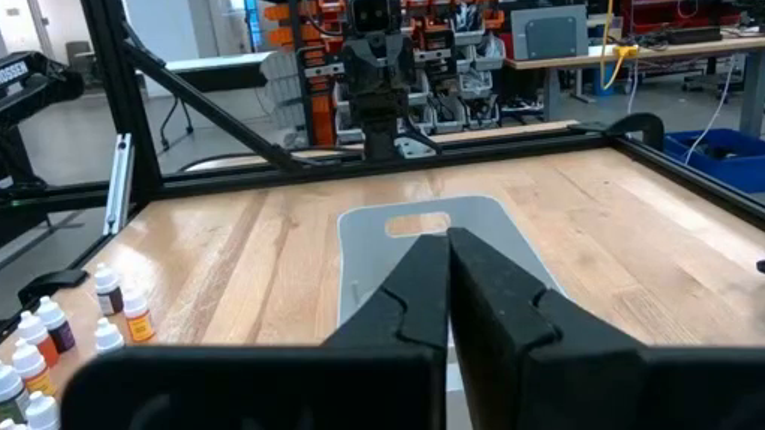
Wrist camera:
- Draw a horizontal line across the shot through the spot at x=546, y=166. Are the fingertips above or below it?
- The fingertips appear below the spot at x=546, y=166 in the shot.
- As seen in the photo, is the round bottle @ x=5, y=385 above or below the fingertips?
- In the photo, the round bottle @ x=5, y=385 is below the fingertips.
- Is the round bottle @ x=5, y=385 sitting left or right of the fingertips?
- Aligning the TCP with the round bottle @ x=5, y=385 requires a shift to the left.
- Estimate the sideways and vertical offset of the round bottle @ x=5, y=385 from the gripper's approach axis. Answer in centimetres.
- To line the gripper up with the round bottle @ x=5, y=385 in its own frame, it should move 27.4 cm to the left and 19.6 cm down.
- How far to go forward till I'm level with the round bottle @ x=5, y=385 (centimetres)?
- The forward distance from the fingertips along the tool axis to the round bottle @ x=5, y=385 is 15.3 cm.
